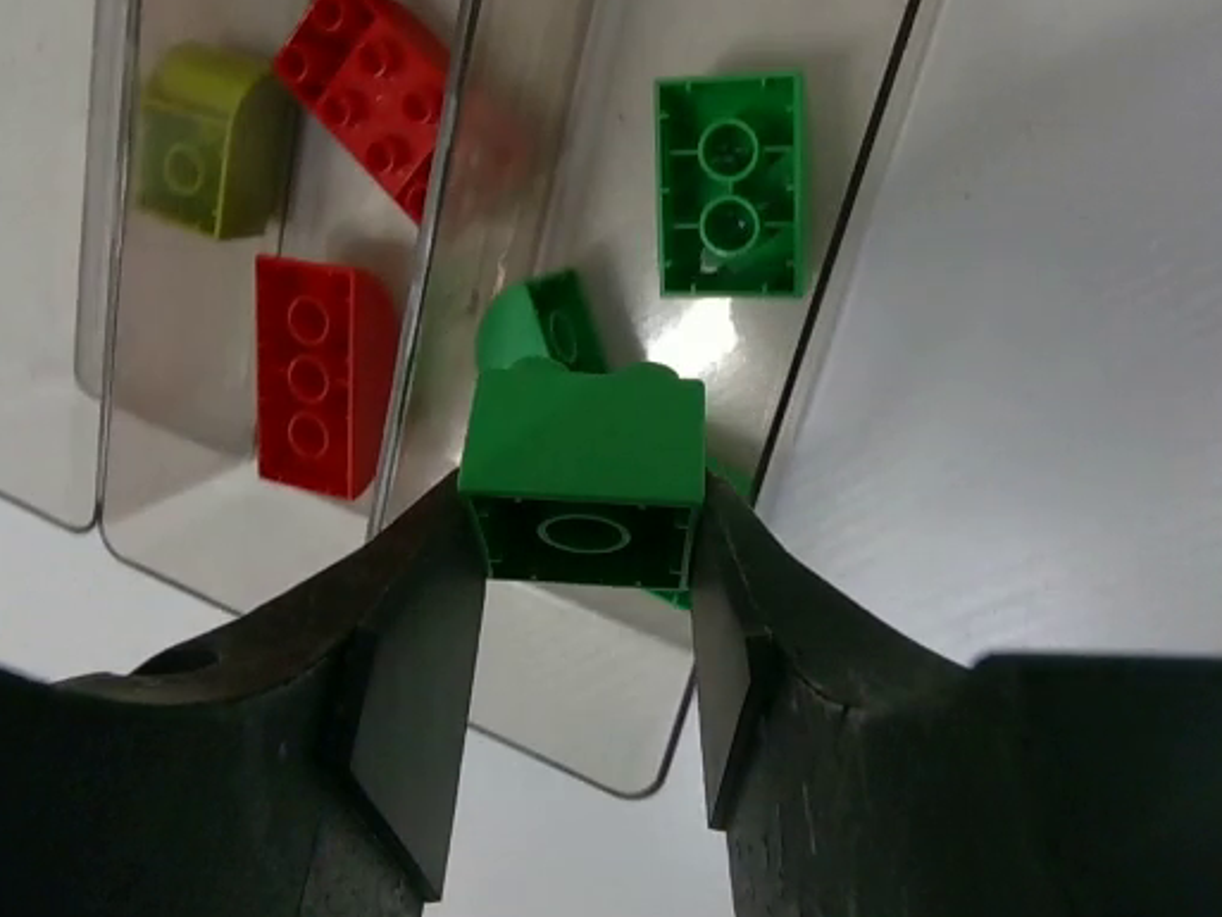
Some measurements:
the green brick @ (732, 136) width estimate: 0.032 m
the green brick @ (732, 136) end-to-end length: 0.046 m
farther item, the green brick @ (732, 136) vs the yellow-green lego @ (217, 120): the yellow-green lego
